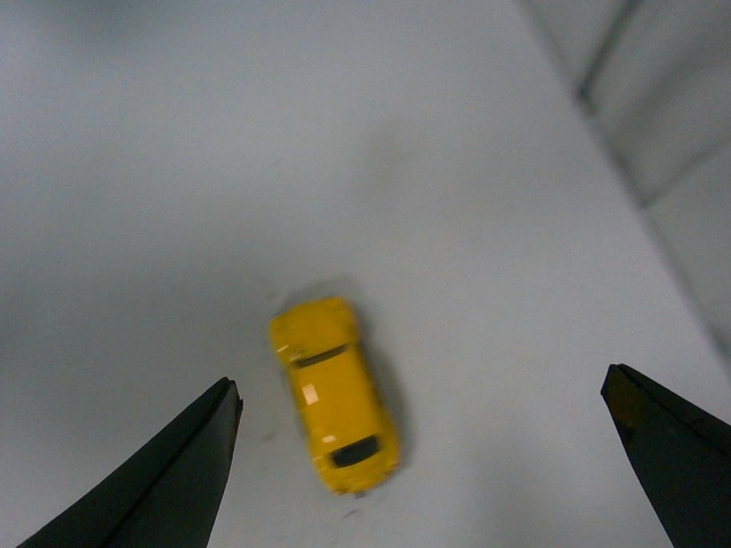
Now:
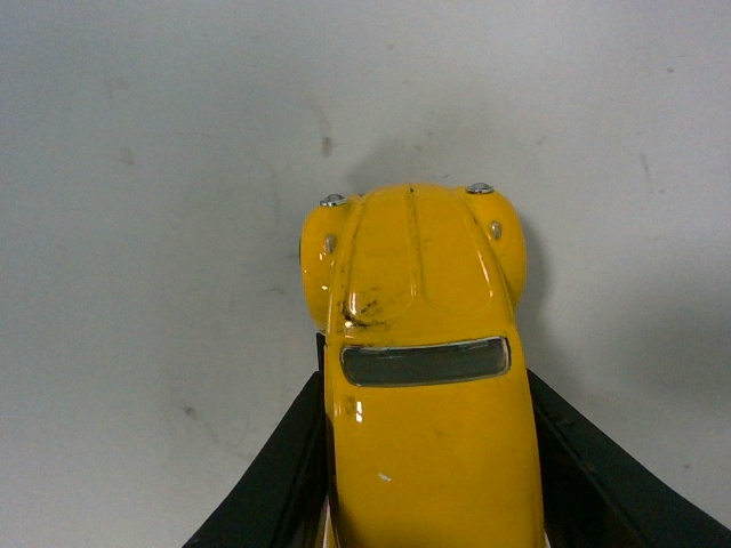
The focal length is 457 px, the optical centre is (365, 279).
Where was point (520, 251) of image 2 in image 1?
[342, 327]
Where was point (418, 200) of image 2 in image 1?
[300, 318]
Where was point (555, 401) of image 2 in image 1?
on the gripper
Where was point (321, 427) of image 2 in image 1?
on the gripper
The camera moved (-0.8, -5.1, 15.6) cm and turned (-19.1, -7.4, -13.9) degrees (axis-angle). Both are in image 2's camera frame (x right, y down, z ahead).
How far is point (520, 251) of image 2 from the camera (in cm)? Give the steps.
Match in image 1: (342, 327)
Lens distortion: small
Corrected for the turn = (342, 327) rotated by (19.1, 7.4, 13.9) degrees = (409, 174)
Shift in x = 409 - 520 = -111 px
Pixels from centre = 409 - 365 = 44 px
Depth = (focal length * move right - pixels from centre * move ahead) / shift = (457 * (-0.8) - 44 * 15.6) / (-111) = (-365.6 - 686.4) / (-111) = -1052 / (-111) = 9.5 cm
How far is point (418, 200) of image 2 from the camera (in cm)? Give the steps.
Match in image 1: (300, 318)
Lens distortion: small
Corrected for the turn = (300, 318) rotated by (19.1, 7.4, 13.9) degrees = (370, 155)
Shift in x = 370 - 418 = -48 px
Pixels from centre = 370 - 365 = 5 px
Depth = (focal length * move right - pixels from centre * move ahead) / shift = (457 * (-0.8) - 5 * 15.6) / (-48) = (-365.6 - 78) / (-48) = -443.6 / (-48) = 9.2 cm
